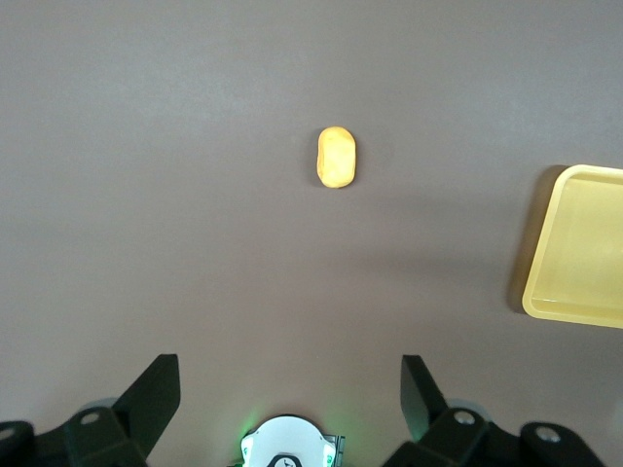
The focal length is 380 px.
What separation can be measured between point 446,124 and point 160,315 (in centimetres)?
60.3

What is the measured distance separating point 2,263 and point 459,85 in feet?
2.81

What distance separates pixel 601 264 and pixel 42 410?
3.614 feet

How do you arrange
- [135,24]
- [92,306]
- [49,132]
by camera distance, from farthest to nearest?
[92,306] → [49,132] → [135,24]

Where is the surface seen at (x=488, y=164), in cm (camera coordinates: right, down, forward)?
(28.1, -11.8, 60.7)

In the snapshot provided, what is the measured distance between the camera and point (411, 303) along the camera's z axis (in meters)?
0.67

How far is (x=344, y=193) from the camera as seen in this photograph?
2.062ft

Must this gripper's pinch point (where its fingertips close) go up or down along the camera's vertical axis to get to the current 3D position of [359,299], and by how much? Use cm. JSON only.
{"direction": "down", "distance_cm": 4.8}

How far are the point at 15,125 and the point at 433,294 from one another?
2.520ft

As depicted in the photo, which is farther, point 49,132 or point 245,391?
point 245,391

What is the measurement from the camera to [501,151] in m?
0.60

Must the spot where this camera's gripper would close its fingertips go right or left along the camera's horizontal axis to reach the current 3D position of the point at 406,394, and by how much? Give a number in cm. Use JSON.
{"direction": "right", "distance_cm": 4.4}

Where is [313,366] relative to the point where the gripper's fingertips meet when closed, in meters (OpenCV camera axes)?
(0.009, 0.181, 0.547)

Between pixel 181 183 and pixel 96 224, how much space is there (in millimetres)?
176

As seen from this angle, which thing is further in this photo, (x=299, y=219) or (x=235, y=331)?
(x=235, y=331)

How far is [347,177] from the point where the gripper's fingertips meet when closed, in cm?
44.8

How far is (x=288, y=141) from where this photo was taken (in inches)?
24.11

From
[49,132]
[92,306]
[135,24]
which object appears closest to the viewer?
[135,24]

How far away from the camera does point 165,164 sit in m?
0.63

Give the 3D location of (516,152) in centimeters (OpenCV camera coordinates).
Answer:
(32.3, -13.7, 59.9)

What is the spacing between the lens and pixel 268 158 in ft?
2.03

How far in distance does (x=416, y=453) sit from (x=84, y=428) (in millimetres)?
87

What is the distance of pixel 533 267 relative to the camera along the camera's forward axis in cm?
62.8

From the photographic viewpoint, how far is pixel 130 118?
0.61 metres

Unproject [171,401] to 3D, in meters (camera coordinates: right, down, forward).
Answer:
(-0.056, 0.064, 0.146)

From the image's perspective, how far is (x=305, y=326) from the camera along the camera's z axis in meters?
0.69

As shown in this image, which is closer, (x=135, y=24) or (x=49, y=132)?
(x=135, y=24)
